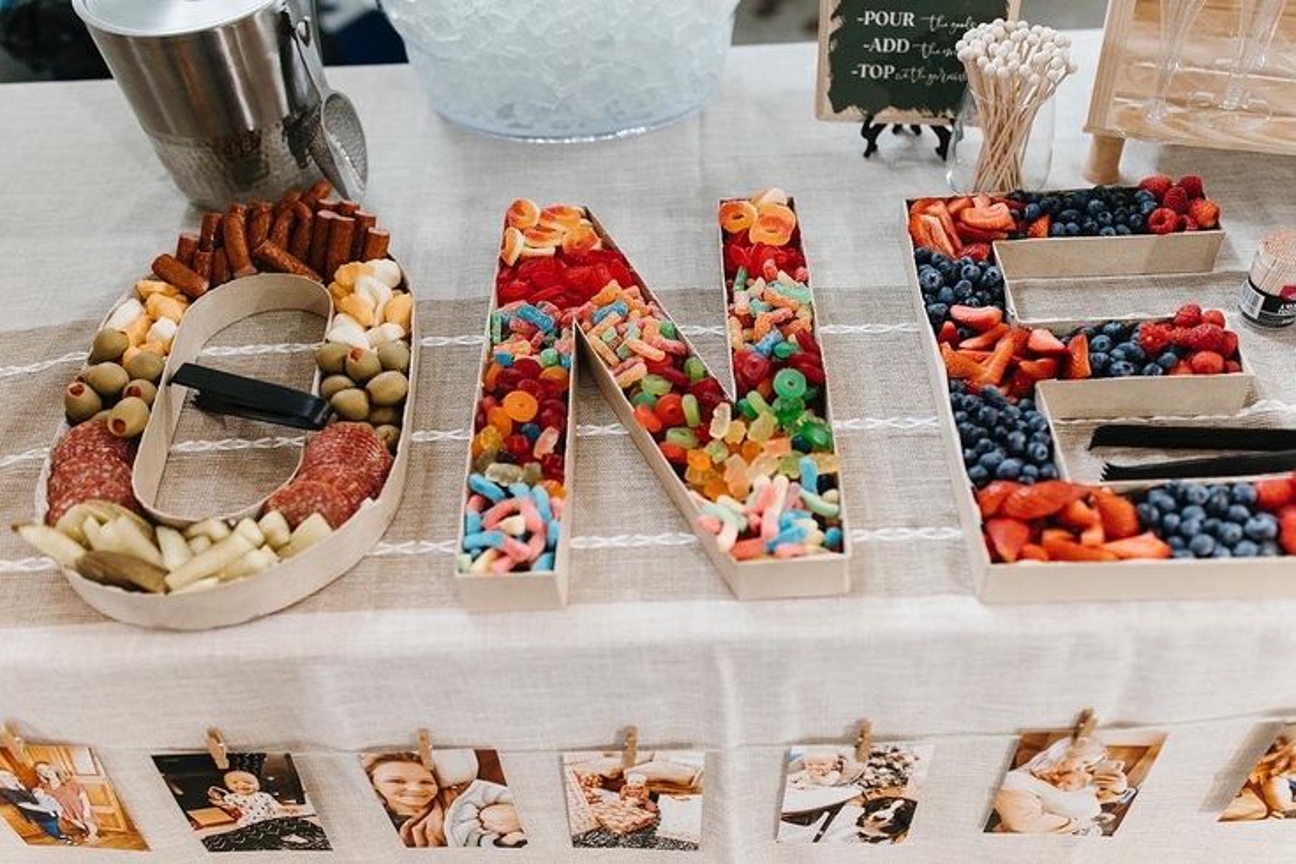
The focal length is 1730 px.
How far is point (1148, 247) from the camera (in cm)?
109.5
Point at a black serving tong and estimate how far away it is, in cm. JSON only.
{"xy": [251, 397], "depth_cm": 101.3}
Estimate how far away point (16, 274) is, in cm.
116.7
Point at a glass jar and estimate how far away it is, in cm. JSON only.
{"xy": [1005, 156], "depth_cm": 114.1}
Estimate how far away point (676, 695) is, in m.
0.953
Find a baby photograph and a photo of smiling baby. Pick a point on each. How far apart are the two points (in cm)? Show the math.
Baby photograph: pixel (1072, 782), depth ~ 99.7 cm
Photo of smiling baby: pixel (244, 803), depth ~ 101.3 cm
Difference in the image plane ~ 48.1 cm
Depth difference = 101.3 - 99.7 = 1.6 cm
Distance = sqrt(difference in the image plane**2 + depth difference**2) = sqrt(48.1**2 + 1.6**2) = 48.1 cm
